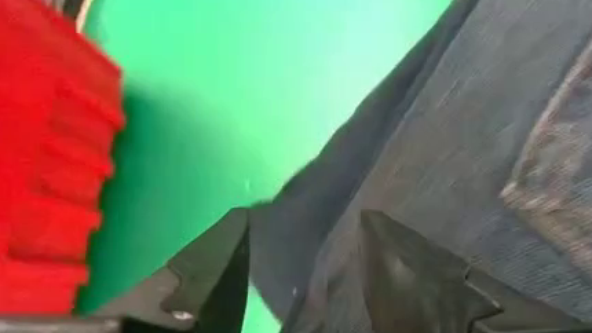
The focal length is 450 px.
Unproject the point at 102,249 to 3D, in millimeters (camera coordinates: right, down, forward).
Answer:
(-122, 53, 274)

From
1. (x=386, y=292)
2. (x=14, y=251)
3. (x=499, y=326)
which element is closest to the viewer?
(x=499, y=326)

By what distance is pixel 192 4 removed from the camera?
0.311 metres

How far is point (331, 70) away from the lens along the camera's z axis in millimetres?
265

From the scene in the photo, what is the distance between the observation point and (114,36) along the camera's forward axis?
32.4 cm

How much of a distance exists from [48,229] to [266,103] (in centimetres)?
13.8

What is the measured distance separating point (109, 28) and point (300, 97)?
17.0cm

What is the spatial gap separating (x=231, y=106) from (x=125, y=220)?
9.8 centimetres

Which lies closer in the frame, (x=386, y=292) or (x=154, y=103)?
(x=386, y=292)

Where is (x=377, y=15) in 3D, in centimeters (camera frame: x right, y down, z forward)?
(4.8, -9.0, 26.7)

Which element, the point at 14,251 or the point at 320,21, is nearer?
the point at 14,251

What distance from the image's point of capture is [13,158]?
19.2 cm

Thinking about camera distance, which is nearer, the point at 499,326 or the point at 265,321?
the point at 499,326

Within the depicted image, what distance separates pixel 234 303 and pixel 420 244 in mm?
37

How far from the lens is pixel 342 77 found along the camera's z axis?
0.262 meters

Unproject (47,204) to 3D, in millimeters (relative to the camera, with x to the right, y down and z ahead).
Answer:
(-124, 19, 213)

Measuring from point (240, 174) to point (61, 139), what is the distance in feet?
0.324

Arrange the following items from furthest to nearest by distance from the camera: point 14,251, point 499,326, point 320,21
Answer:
point 320,21 → point 14,251 → point 499,326

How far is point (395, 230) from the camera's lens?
0.093 metres

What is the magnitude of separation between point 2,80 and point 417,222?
0.187 meters

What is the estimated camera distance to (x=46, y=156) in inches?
8.34

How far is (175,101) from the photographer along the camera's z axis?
0.291 meters

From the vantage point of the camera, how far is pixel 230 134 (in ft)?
0.893
